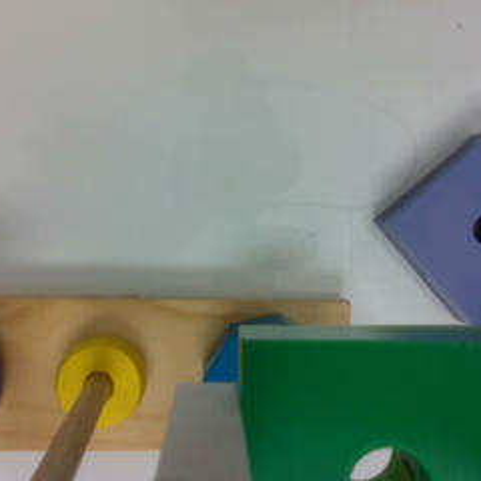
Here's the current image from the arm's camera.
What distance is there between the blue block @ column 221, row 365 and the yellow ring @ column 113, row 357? Close to 58 millimeters.
